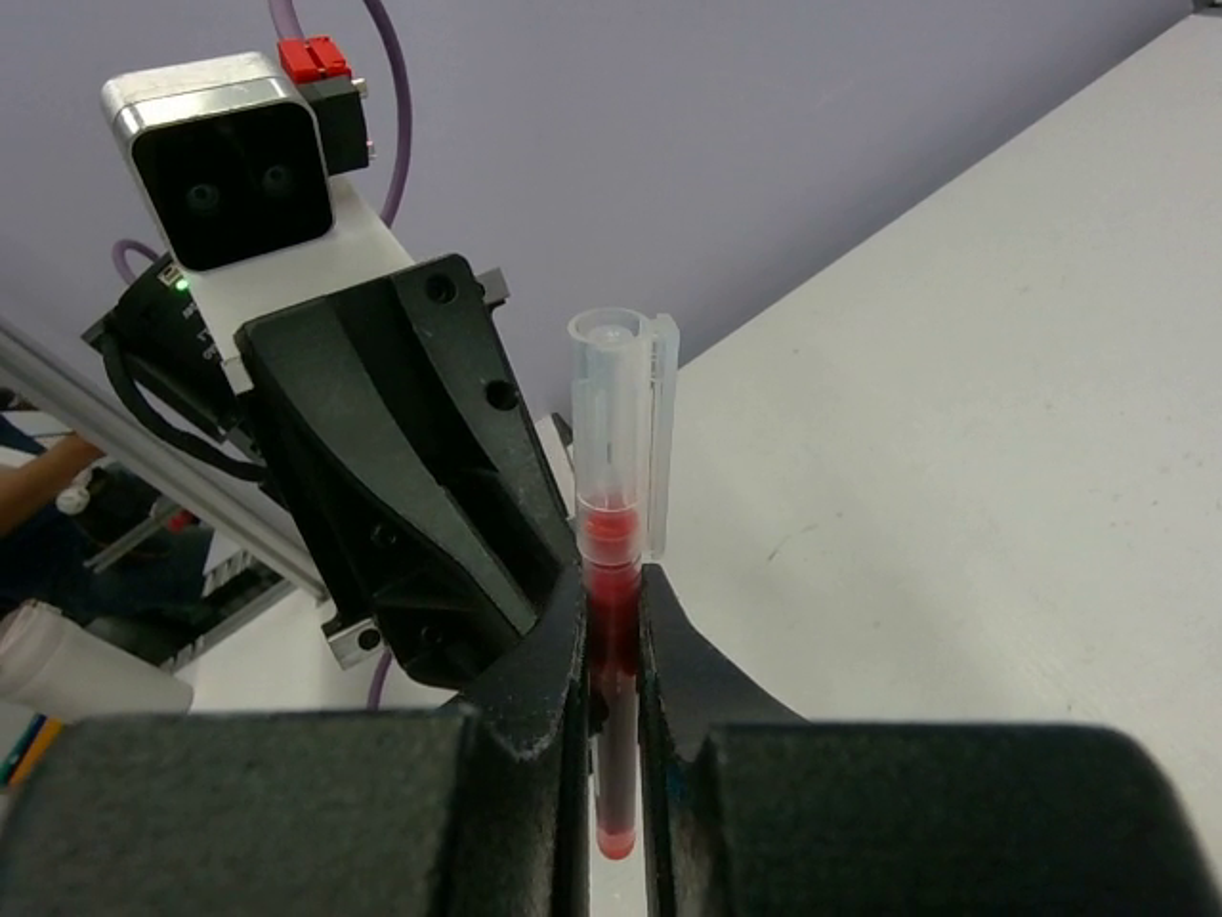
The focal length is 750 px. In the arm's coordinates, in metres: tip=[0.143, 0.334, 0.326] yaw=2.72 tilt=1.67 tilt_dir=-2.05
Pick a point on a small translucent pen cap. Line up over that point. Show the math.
Small translucent pen cap: pixel (625, 352)
Going straight down, the gripper lands: below the picture
Offset right in the picture ≈ 0.031 m
Offset up in the picture ≈ -0.013 m (measured in the arm's xy plane; from this camera angle, the point appears above the landing spot)
Picture right, in the arm's axes = (cos(yaw), sin(yaw)) = (cos(2.72), sin(2.72)) = (-0.912, 0.409)
Picture up, in the arm's axes = (-sin(yaw), cos(yaw)) = (-0.409, -0.912)
Move = offset right * picture right + offset up * picture up = 0.031 * (-0.912, 0.409) + (-0.013) * (-0.409, -0.912) = (-0.023, 0.025) m
Goal = tip + move = (0.143, 0.334) + (-0.023, 0.025) = (0.120, 0.359) m
Distance to move = sqrt((-0.023)^2 + 0.025^2) = 0.034 m
Lined up before moving (within 0.02 m)? 0.034 >= 0.02, so no
